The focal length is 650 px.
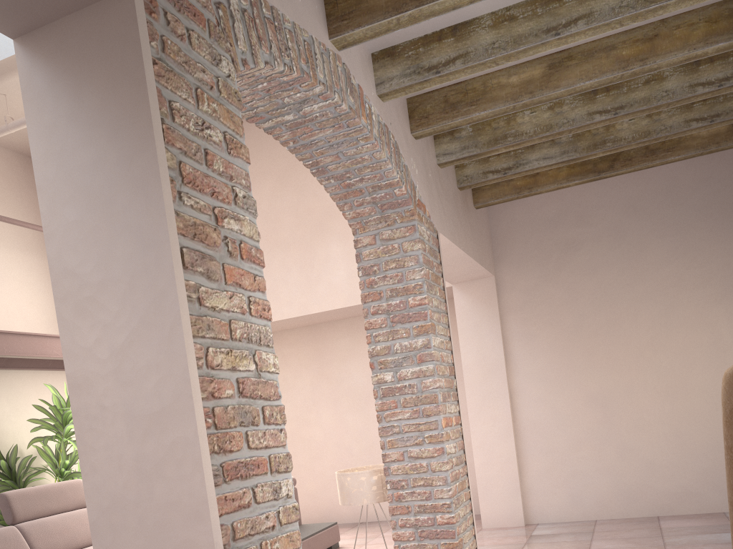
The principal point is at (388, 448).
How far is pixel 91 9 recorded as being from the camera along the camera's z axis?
157 centimetres

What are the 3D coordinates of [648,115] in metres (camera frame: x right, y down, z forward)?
(1.67, -2.14, 4.18)

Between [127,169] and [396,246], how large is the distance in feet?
7.33

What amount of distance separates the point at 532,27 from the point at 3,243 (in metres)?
5.56

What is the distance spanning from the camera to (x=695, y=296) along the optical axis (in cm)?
524

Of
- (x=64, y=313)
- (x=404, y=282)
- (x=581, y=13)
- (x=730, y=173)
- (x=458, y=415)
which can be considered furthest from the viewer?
(x=730, y=173)

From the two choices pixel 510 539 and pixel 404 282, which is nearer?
pixel 404 282

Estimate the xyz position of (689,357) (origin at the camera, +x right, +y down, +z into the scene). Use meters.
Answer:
(2.46, -0.74, 5.30)

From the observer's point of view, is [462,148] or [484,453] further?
[484,453]

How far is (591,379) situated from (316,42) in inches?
149

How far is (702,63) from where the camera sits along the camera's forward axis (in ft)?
11.8

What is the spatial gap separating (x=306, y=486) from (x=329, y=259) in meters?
2.55

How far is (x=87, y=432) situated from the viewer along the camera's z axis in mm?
1694

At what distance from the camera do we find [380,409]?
149 inches

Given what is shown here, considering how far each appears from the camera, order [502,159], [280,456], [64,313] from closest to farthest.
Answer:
1. [64,313]
2. [280,456]
3. [502,159]

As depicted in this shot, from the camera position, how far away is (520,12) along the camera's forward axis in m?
2.88

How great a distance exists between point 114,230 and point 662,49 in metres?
2.92

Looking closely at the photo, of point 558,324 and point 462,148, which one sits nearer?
point 462,148

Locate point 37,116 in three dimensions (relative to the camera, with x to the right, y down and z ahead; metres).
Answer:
(-0.89, -0.85, 1.65)

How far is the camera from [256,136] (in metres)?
6.44

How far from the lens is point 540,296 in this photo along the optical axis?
5656mm

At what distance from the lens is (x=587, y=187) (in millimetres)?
5444

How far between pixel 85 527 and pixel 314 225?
3482mm
